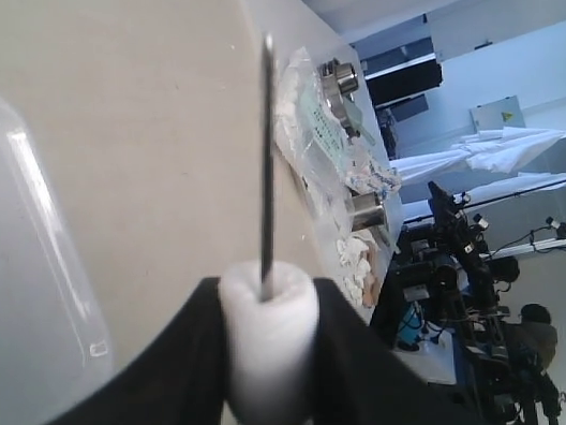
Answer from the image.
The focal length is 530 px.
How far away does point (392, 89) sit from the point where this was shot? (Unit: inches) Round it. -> 211 inches.
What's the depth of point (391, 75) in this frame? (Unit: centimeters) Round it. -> 531 centimeters.
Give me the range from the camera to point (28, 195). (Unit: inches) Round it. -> 12 inches.
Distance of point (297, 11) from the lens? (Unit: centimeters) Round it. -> 125 centimeters.
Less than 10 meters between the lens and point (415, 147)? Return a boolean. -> True
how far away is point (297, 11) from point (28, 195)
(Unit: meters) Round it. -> 1.07 meters.
